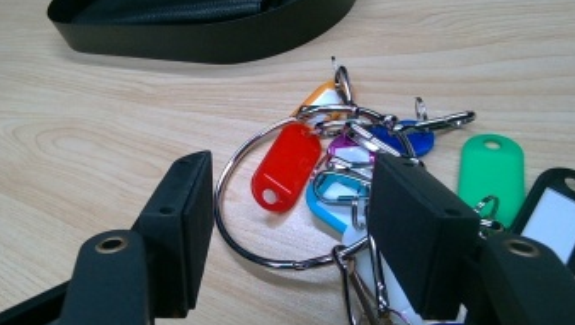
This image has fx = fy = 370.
Work out which of the surface at column 155, row 70 and the surface at column 250, row 167 is closer to the camera. surface at column 250, row 167
I'd like the distance from the camera to the green tag at column 492, row 169. In millimetres, please. 150
Compute the depth of the red tag at column 286, row 165 in camera coordinates. In millimetres, please. 164
what's the real distance the green tag at column 492, row 169 to the red tag at column 286, row 165
In millimetres, please. 82
Let me know the depth of the surface at column 276, row 38. In millimetres, please. 236
What's the depth of the surface at column 273, row 312 in this frame (millimetres)? 135
